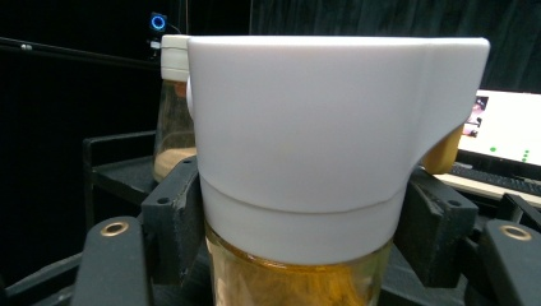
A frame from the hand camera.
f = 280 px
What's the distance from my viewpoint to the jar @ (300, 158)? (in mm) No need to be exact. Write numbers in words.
fifty-seven millimetres
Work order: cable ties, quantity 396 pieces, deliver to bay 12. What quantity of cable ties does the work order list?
396 pieces
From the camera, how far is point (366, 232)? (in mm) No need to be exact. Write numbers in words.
sixty-eight millimetres
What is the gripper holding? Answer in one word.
Container
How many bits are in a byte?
Eight bits
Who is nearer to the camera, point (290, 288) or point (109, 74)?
point (290, 288)
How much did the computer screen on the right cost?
The photo can't show what the screen cost, so I can't tell.
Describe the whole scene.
A dark gripper holds a clear container with a large white top and something amber-coloured showing through its lower part. Behind it on the left is another clear container with a white top, near a small glowing blue ring. On the right, a lit screen and a dark keyboard stand in front of a dark curtain.
